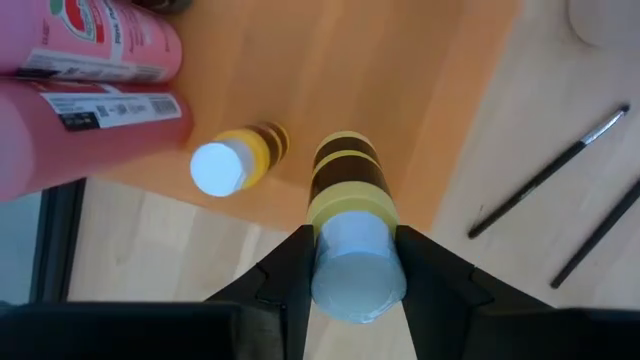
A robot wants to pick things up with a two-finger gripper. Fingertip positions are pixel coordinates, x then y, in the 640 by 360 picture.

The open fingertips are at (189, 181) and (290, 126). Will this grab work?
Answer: Yes

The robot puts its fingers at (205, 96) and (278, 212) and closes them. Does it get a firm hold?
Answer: Yes

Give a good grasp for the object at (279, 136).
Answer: [[216, 114], [265, 198]]

